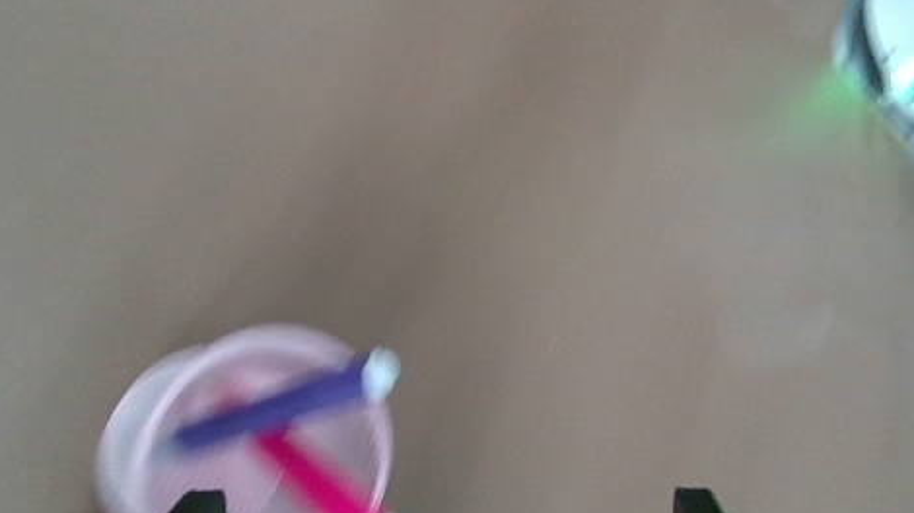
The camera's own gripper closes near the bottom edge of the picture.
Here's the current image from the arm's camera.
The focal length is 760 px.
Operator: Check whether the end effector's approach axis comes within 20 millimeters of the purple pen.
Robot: no
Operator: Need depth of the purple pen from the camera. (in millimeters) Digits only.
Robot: 270
